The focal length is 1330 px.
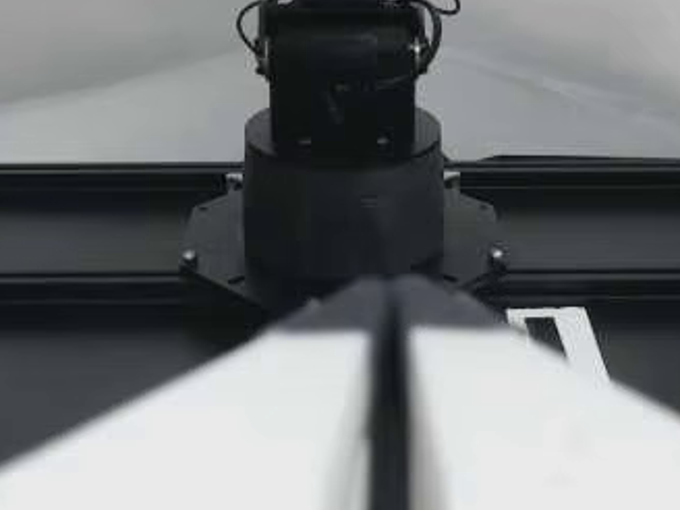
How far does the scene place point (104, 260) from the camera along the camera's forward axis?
80.1 cm

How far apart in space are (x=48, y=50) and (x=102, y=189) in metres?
0.128

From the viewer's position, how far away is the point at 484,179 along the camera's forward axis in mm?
881

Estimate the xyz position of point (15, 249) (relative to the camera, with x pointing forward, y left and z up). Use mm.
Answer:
(815, 198, 3)

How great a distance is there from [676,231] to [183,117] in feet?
1.219

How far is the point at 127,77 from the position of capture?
0.961 m

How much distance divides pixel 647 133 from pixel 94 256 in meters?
0.423

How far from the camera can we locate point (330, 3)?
608mm

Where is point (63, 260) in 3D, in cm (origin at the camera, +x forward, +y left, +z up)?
(80.2, 16.6, -0.3)

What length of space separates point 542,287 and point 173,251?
22.7cm

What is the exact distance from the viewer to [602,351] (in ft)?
2.253

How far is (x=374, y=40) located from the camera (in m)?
0.602

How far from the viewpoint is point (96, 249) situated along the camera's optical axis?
81.3 cm

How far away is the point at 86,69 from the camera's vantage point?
95.5 centimetres

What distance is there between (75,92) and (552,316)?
0.417m

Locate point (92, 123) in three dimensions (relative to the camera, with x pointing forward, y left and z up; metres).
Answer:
(0.974, 0.181, 0.097)

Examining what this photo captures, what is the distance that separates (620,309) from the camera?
0.724 m
